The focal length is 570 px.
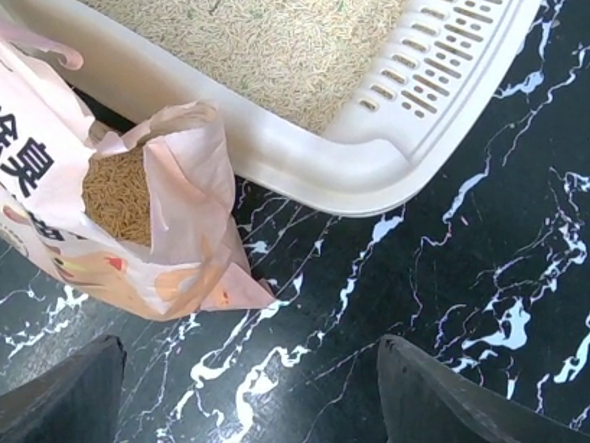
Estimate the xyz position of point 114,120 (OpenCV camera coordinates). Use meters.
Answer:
(-0.150, -0.084, 0.471)

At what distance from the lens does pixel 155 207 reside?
0.904 feet

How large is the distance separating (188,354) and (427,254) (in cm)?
20.7

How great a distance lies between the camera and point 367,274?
0.45m

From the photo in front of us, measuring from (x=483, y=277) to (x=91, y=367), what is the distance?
0.39 m

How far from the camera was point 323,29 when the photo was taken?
458mm

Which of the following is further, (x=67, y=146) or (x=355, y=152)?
(x=355, y=152)

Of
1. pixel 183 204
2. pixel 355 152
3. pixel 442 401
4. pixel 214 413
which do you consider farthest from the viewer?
pixel 214 413

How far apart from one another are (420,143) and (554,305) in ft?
0.61

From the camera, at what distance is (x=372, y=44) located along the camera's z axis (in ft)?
1.52

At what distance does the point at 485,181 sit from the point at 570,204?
0.221 feet

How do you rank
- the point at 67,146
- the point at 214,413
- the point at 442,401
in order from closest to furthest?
the point at 442,401, the point at 67,146, the point at 214,413

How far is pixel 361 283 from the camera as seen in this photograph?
0.45 meters

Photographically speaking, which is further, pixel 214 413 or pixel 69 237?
pixel 214 413

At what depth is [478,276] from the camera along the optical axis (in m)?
0.45

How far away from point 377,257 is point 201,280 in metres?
0.18

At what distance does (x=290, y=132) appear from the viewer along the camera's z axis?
1.148 ft

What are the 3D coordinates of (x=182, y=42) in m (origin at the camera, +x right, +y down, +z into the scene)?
(-0.090, -0.142, 0.459)

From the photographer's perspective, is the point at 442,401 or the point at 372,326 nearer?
the point at 442,401

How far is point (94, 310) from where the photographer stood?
1.480ft

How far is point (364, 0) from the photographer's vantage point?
0.46 m

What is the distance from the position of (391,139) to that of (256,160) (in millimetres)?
86

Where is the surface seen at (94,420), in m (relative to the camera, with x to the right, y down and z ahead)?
(-0.042, 0.042, 0.114)
